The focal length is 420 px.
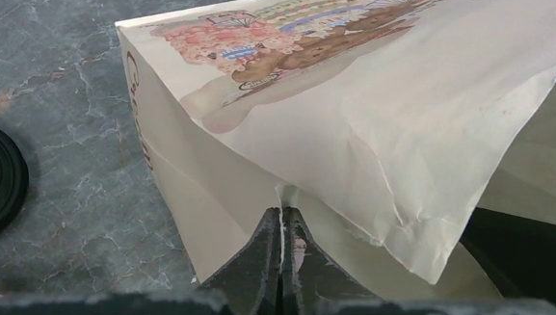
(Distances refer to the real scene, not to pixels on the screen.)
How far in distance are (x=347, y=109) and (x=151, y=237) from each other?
250mm

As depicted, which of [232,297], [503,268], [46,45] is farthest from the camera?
[46,45]

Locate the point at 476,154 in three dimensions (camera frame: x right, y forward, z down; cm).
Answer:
(5.1, 10.5, -0.1)

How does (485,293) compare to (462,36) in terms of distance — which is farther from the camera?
(485,293)

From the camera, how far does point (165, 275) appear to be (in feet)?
1.074

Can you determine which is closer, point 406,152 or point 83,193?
point 406,152

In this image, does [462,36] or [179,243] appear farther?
[179,243]

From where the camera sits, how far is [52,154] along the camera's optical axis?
32.3 centimetres

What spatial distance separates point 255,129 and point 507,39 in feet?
0.277

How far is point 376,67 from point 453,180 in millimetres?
50

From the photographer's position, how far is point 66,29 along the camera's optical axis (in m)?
0.347

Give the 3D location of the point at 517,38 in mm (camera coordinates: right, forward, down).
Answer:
(73, 126, -37)

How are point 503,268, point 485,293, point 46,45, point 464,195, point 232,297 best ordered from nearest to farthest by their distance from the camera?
point 232,297
point 464,195
point 503,268
point 485,293
point 46,45

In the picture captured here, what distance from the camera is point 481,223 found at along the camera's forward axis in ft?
0.686

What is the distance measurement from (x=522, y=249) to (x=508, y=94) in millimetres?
113

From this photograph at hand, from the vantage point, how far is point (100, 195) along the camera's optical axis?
1.071 ft

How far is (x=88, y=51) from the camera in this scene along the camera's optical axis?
348 mm

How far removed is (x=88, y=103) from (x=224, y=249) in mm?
208

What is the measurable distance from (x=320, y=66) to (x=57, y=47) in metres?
0.275

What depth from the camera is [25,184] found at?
0.296m

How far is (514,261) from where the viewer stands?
0.595 ft

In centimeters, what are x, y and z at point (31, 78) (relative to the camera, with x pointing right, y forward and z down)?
(-19.3, 33.1, -6.2)

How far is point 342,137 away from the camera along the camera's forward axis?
0.397 feet
